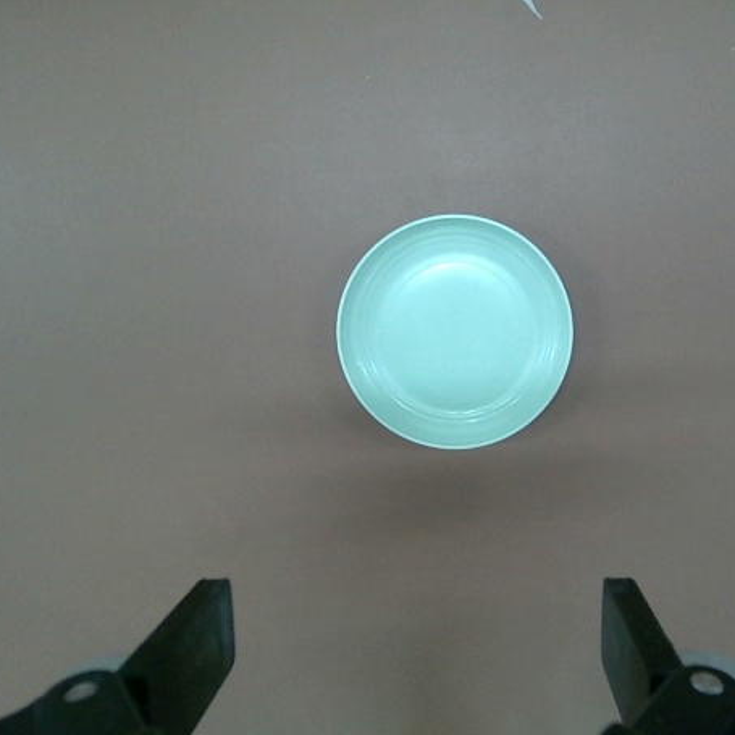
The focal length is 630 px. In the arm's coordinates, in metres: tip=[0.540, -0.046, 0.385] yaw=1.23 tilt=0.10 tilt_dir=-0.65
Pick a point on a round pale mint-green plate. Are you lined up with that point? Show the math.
Round pale mint-green plate: at (456, 314)
Spot straight below the gripper: (460, 346)
Gap right in the image ≈ -0.003 m
Gap up in the image ≈ 0.027 m
Image right, in the arm's axes = (cos(yaw), sin(yaw)) = (cos(1.23), sin(1.23)) = (0.334, 0.942)
Image up, in the arm's axes = (-sin(yaw), cos(yaw)) = (-0.942, 0.334)
Move = gap right × image right + gap up × image up = -0.003 × (0.334, 0.942) + 0.027 × (-0.942, 0.334) = (-0.026, 0.006) m
Target = tip + move = (0.540, -0.046) + (-0.026, 0.006) = (0.514, -0.040) m
Distance to move = √((-0.026)² + 0.006²) = 0.027 m
Lined up (within 0.02 m)? 0.027 ≥ 0.02, so no
